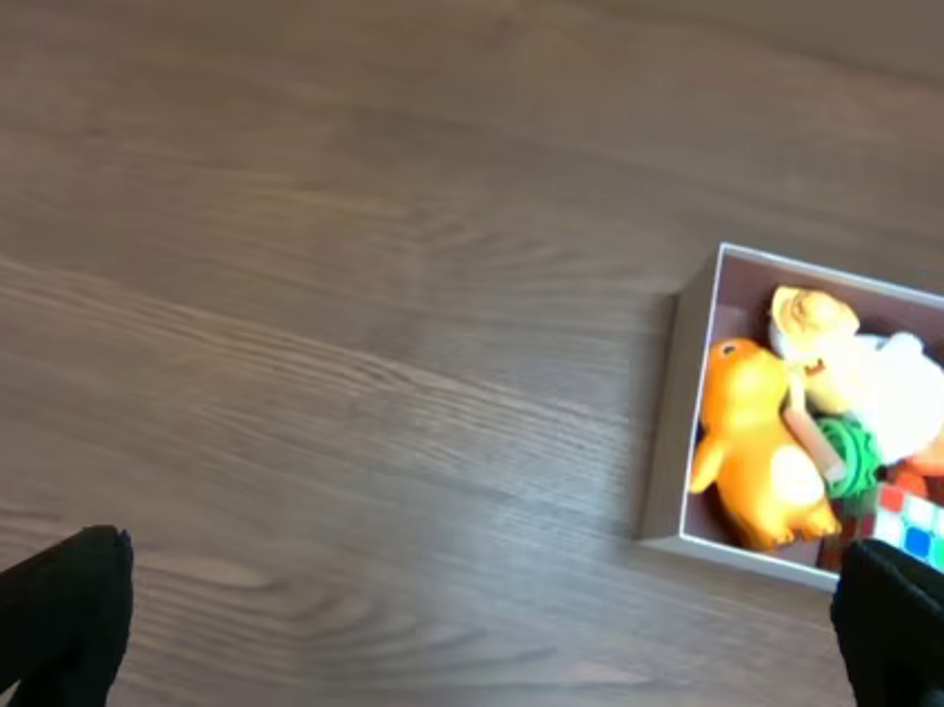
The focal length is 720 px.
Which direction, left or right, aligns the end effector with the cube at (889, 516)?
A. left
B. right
B
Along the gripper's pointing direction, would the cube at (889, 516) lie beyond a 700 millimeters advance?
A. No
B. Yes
A
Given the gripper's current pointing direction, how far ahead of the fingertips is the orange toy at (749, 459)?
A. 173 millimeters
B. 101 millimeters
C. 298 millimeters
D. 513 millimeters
C
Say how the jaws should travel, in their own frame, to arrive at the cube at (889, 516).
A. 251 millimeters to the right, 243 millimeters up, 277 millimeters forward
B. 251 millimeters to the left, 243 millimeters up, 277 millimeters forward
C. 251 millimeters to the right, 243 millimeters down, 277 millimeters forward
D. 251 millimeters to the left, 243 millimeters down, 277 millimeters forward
C
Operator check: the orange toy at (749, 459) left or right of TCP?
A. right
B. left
A
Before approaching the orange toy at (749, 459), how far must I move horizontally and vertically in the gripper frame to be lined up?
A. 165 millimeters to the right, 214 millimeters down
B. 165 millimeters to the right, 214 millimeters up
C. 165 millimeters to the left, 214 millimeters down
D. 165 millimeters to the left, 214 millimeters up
A
